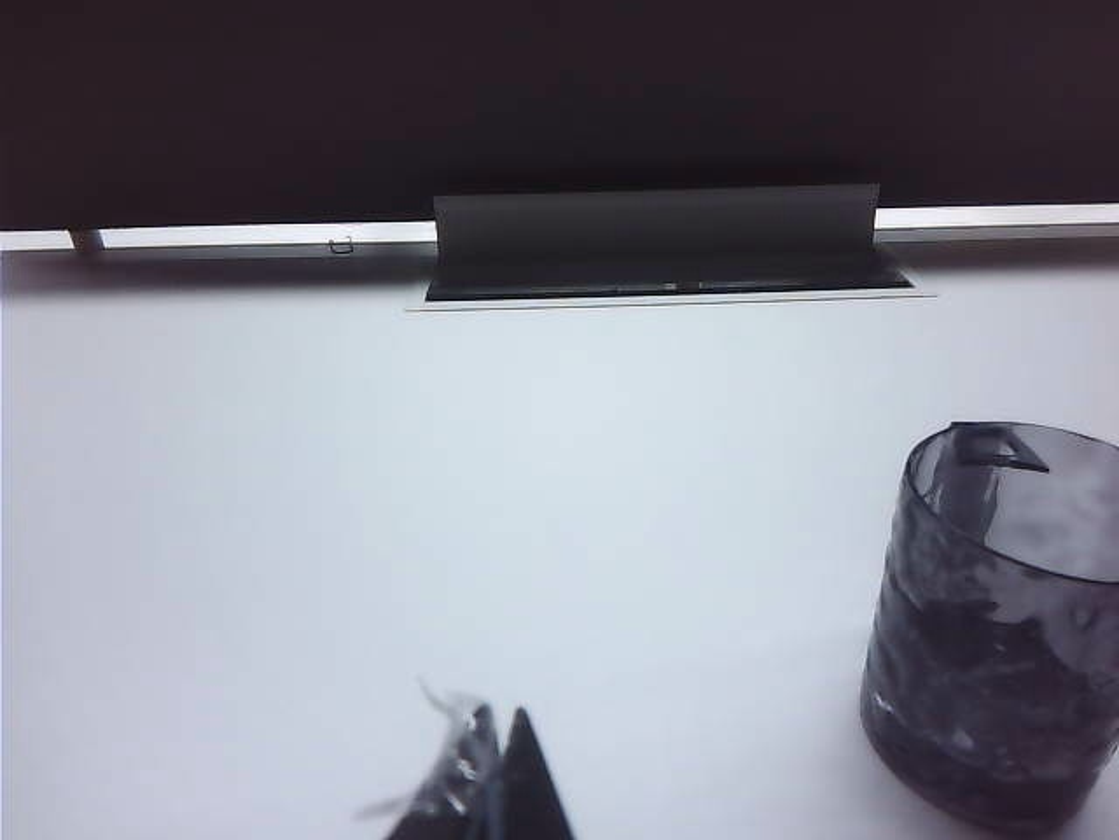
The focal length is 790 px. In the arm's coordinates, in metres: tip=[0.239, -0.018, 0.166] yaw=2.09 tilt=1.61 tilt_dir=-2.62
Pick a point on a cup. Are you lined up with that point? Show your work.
Cup: pixel (993, 622)
Going straight down, the gripper lands: below the image
Offset right in the image ~ 0.114 m
Offset up in the image ~ 0.094 m
Image right, in the arm's axes = (cos(yaw), sin(yaw)) = (cos(2.09), sin(2.09)) = (-0.496, 0.868)
Image up, in the arm's axes = (-sin(yaw), cos(yaw)) = (-0.868, -0.496)
Move = offset right * image right + offset up * image up = 0.114 * (-0.496, 0.868) + 0.094 * (-0.868, -0.496) = (-0.138, 0.052) m
Target = tip + move = (0.239, -0.018) + (-0.138, 0.052) = (0.101, 0.034) m
Distance to move = sqrt((-0.138)**2 + 0.052**2) = 0.147 m
Lined up (within 0.02 m)? 0.147 >= 0.02, so no
